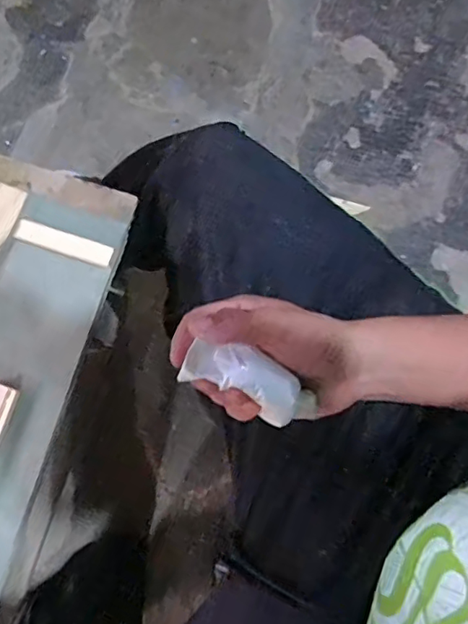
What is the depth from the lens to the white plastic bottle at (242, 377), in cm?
37.2
